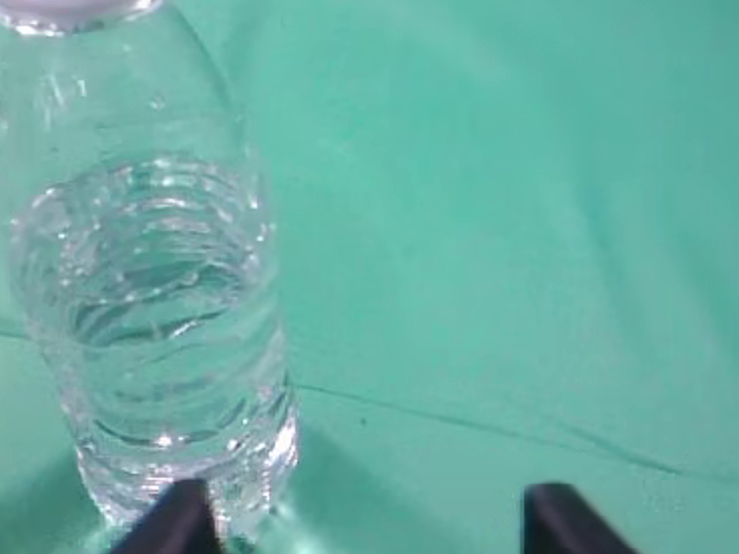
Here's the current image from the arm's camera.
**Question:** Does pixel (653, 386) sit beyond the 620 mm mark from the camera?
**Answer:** No

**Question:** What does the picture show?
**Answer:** It shows a transparent bottle with clear liquid in it on a green surface, with dark gripper tips at the bottom edge.

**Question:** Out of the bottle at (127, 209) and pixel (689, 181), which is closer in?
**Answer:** The bottle at (127, 209)

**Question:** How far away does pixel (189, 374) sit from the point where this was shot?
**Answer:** 208 mm

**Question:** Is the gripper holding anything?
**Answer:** No, its two tips are apart with nothing held between them.

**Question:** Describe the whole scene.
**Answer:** A clear plastic bottle, partly filled with clear liquid, stands on the left against a green, creased, cloth-like surface. Two dark, blurry gripper tips poke in at the bottom edge. The rest of the surface looks empty.

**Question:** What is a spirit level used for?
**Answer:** It is used to check whether a surface is level or upright.

